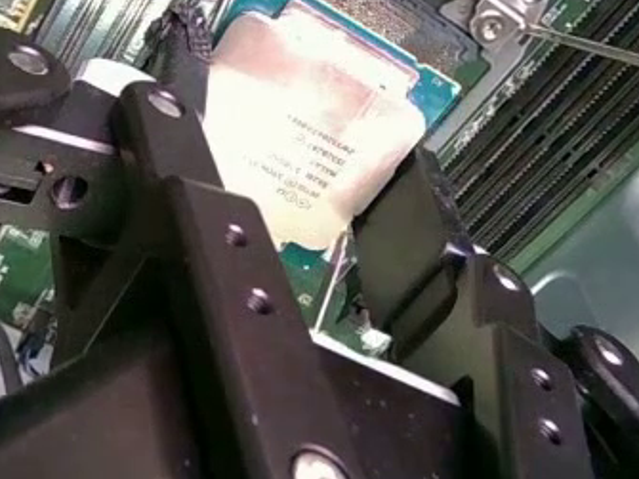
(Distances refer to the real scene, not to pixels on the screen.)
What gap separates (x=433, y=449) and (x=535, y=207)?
0.161 meters

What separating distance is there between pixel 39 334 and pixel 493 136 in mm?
164

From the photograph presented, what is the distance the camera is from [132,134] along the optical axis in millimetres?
104

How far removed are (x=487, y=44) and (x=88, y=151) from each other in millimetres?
133

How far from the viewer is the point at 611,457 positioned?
114mm

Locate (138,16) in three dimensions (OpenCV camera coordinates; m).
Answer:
(-0.048, -0.060, 0.195)

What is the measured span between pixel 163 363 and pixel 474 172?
169 mm

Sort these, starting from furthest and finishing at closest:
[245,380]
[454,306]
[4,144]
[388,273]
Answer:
[388,273]
[454,306]
[4,144]
[245,380]

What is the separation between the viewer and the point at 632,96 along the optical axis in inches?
8.53

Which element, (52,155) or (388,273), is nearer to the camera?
(52,155)

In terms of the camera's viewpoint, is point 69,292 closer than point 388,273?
Yes

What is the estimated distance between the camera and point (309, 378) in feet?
0.250

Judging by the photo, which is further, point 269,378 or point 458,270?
point 458,270

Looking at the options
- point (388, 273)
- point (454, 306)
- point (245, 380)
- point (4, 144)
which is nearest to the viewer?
point (245, 380)

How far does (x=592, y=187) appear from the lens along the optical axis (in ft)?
0.770

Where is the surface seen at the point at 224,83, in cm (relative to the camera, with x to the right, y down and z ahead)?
(-1.8, -3.0, 14.1)

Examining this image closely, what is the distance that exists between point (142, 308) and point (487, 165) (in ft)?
0.515

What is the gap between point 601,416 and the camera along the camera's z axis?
0.382 ft

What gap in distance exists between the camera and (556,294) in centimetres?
24.1

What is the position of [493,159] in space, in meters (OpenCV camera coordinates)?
(0.051, -0.024, 0.228)

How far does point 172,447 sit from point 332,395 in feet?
0.054

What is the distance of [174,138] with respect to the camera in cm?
10.5

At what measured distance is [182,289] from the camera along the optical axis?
3.19 inches
